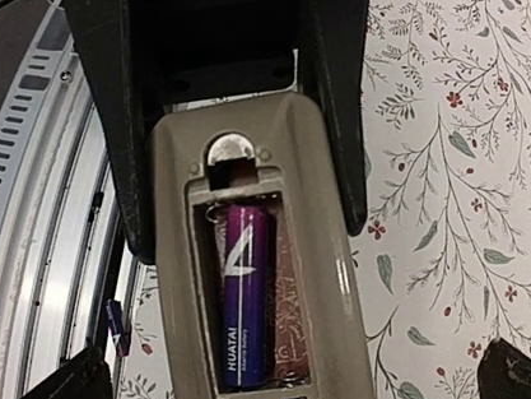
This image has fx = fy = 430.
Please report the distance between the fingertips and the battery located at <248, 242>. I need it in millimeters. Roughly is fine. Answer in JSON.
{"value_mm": 33}
